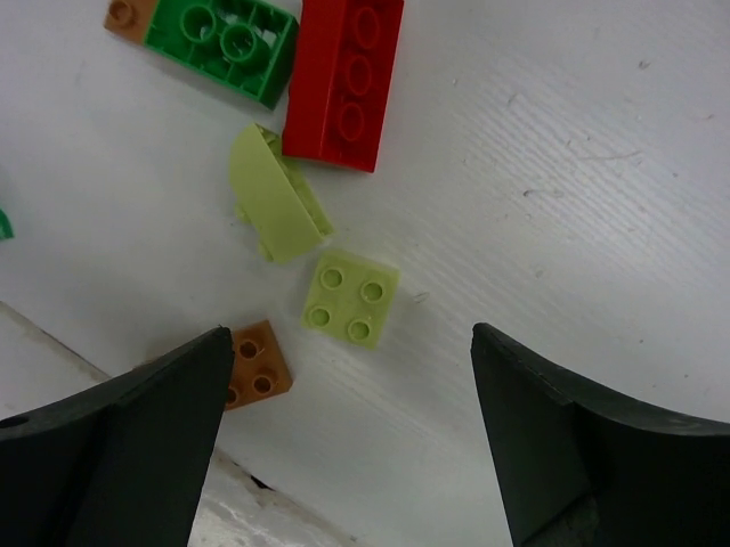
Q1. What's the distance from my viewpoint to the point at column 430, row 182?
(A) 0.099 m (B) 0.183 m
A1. (B) 0.183 m

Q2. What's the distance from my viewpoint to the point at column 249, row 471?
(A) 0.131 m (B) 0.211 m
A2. (B) 0.211 m

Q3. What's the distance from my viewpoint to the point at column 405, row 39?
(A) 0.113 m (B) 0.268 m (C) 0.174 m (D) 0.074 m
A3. (C) 0.174 m

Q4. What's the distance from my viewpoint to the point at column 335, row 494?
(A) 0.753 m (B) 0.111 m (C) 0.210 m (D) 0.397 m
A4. (C) 0.210 m

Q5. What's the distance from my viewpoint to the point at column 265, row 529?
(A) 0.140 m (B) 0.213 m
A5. (B) 0.213 m

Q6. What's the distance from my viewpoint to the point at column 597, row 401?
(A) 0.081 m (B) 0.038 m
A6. (A) 0.081 m

